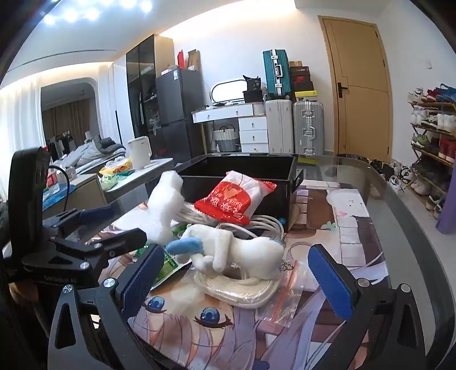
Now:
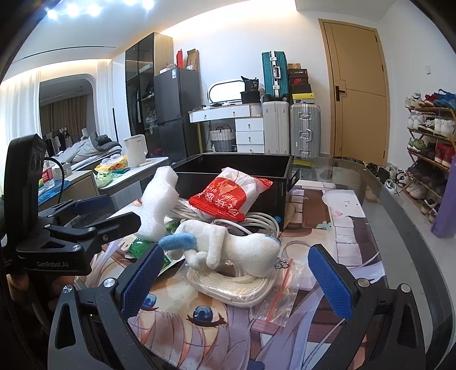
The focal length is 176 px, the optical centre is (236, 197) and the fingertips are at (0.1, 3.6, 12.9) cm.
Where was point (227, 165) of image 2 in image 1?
[231, 168]
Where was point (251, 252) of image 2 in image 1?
[256, 255]
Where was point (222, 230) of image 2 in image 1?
[227, 234]
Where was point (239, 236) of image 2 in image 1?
[244, 240]
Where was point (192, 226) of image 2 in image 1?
[198, 231]
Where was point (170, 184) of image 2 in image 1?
[176, 189]
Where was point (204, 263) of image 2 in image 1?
[210, 267]
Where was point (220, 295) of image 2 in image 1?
[227, 297]
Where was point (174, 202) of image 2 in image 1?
[180, 206]
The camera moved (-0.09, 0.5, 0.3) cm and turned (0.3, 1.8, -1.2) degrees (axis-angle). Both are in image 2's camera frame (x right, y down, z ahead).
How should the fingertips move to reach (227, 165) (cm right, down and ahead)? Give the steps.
Match in image 1: (231, 168)
Lens distortion: small
Without the rotation = (231, 168) rotated by (-0.3, -1.8, 1.2) degrees = (226, 169)
Shift in y = 169 - 165 = 4 px, too small to triangulate
Depth: about 33.3 cm
Right of the camera = (x - centre x) * depth / focal length = (227 - 236) * 33.3 / 176 = -1.7 cm
Down from the camera = (y - centre y) * depth / focal length = (165 - 197) * 33.3 / 176 = -6.1 cm
Offset = (right, down, depth) - fingertips = (-1.7, -6.1, 33.3) - (0.1, 3.6, 12.9) = (-1.8, -9.7, 20.4) cm
Between the fingers? no
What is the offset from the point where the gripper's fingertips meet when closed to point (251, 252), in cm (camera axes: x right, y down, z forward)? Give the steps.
Match in image 1: (256, 255)
Lens distortion: small
Without the rotation = (256, 255) rotated by (-0.3, -1.8, 1.2) degrees = (249, 256)
Shift in y = 256 - 252 = 4 px, too small to triangulate
Depth: about 12.9 cm
Right of the camera: about 1.1 cm
Down from the camera: about 4.3 cm
Offset = (right, down, depth) - fingertips = (1.1, 4.3, 12.9) - (0.1, 3.6, 12.9) = (1.0, 0.7, 0.0) cm
Between the fingers? yes
